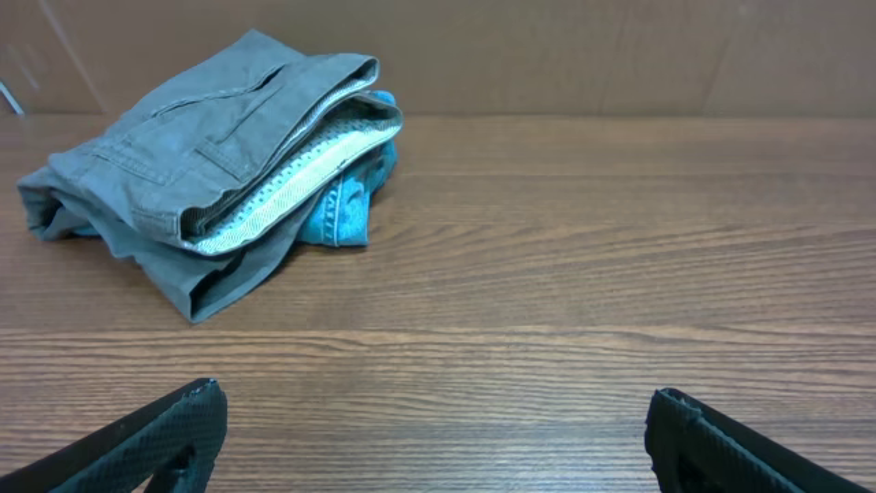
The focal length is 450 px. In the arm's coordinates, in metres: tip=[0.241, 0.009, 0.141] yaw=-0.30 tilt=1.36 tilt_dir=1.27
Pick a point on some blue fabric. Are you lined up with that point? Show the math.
Blue fabric: pixel (336, 225)
Going straight down, the gripper lands: below the picture
Error right in the picture ≈ -0.083 m
Error up in the picture ≈ 0.242 m
Picture right, in the arm's axes = (cos(yaw), sin(yaw)) = (cos(-0.30), sin(-0.30)) = (0.955, -0.296)
Picture up, in the arm's axes = (-sin(yaw), cos(yaw)) = (0.296, 0.955)
Move = error right × picture right + error up × picture up = -0.083 × (0.955, -0.296) + 0.242 × (0.296, 0.955) = (-0.008, 0.256) m
Goal = tip + move = (0.241, 0.009) + (-0.008, 0.256) = (0.233, 0.265) m
Distance to move = √((-0.008)² + 0.256²) = 0.256 m
Lined up (within 0.02 m)? 0.256 ≥ 0.02, so no
